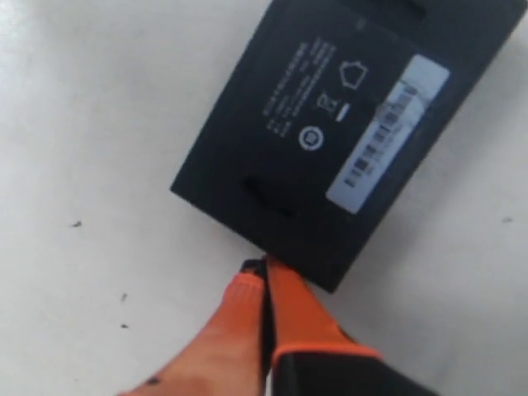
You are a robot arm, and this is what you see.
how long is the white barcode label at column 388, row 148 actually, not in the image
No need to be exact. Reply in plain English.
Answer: The longest measurement of the white barcode label at column 388, row 148 is around 4 centimeters.
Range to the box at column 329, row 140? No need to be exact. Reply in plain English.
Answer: From the viewpoint of this photo, the box at column 329, row 140 is 10 centimeters away.
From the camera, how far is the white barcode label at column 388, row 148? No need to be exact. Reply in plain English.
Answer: From the viewpoint of this photo, the white barcode label at column 388, row 148 is 10 centimeters away.
